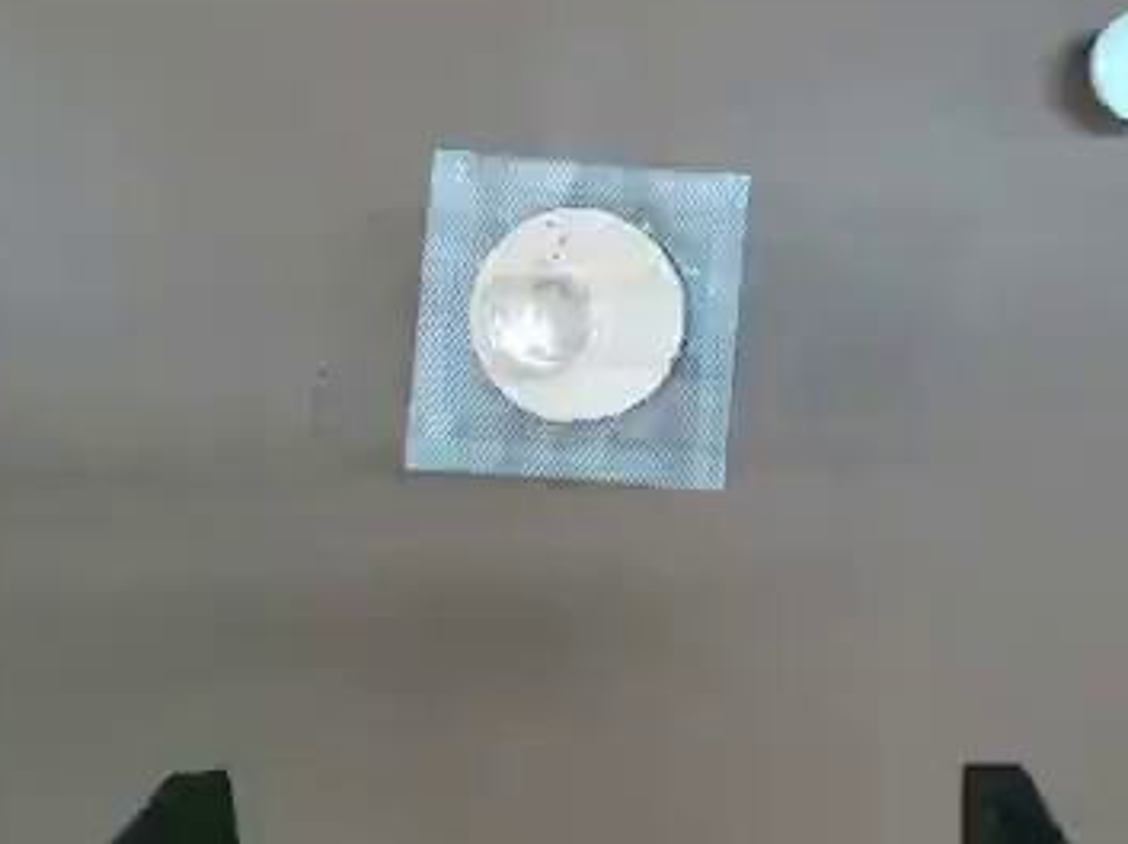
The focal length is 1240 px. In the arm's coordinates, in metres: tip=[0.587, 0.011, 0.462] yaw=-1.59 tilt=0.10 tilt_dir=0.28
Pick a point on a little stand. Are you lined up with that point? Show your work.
Little stand: pixel (579, 318)
Where the gripper would land: (686, 464)
Gap right in the image ≈ -0.040 m
Gap up in the image ≈ 0.058 m
Image right, in the arm's axes = (cos(yaw), sin(yaw)) = (cos(-1.59), sin(-1.59)) = (-0.019, -1.000)
Image up, in the arm's axes = (-sin(yaw), cos(yaw)) = (1.000, -0.019)
Move = gap right · image right + gap up · image up = -0.040 · (-0.019, -1.000) + 0.058 · (1.000, -0.019) = (0.059, 0.039) m
New position = tip + move = (0.587, 0.011) + (0.059, 0.039) = (0.646, 0.050) m
Distance to move = √(0.059² + 0.039²) = 0.071 m
Lined up (within 0.02 m)? 0.071 ≥ 0.02, so no
